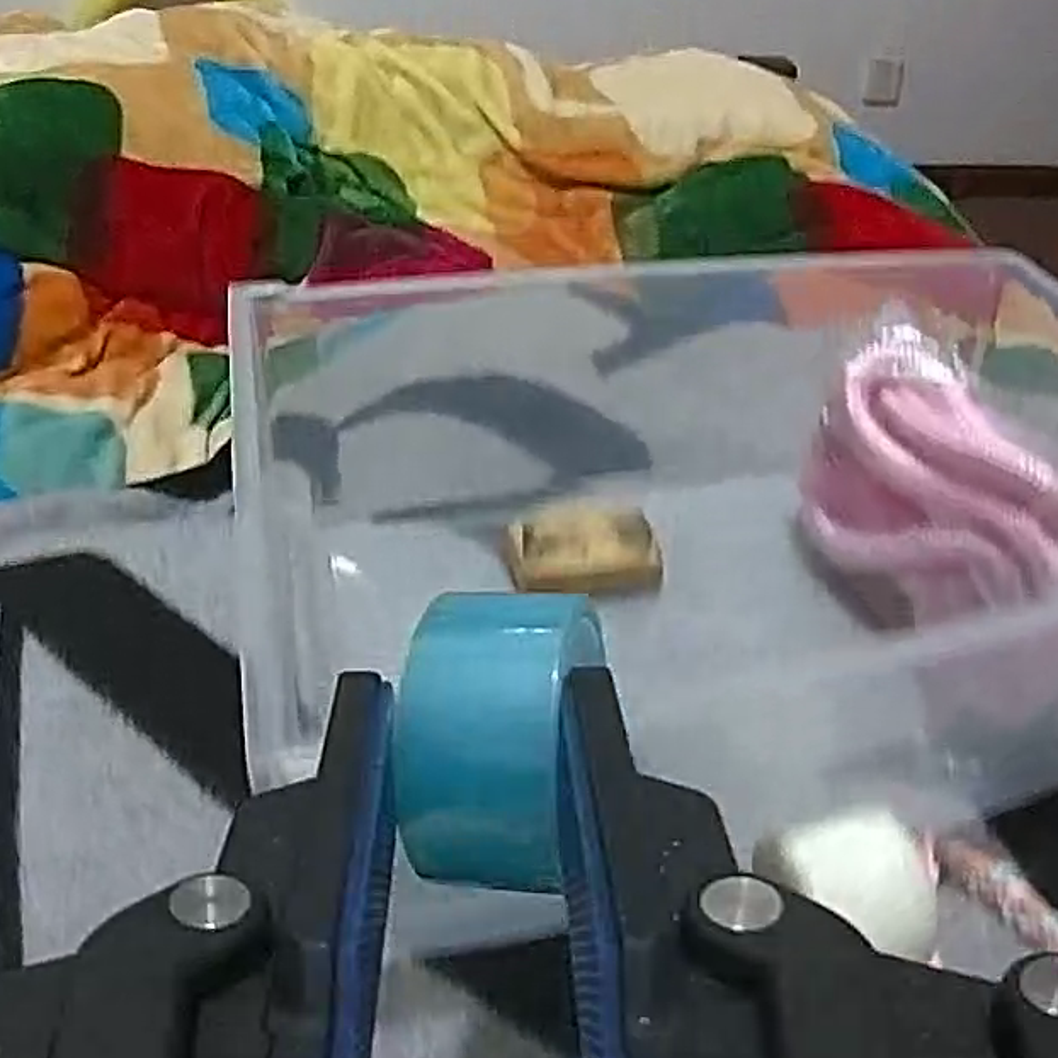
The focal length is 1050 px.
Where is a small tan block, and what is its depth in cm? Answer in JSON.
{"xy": [587, 546], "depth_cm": 28.2}
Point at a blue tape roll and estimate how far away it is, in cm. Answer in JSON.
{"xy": [494, 764], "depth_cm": 11.6}
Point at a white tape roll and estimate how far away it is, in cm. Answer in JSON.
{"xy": [856, 875], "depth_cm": 16.7}
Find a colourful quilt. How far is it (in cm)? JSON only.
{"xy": [227, 228], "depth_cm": 67.9}
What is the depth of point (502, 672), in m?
0.122
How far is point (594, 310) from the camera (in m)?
0.290
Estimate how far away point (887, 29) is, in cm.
181.9
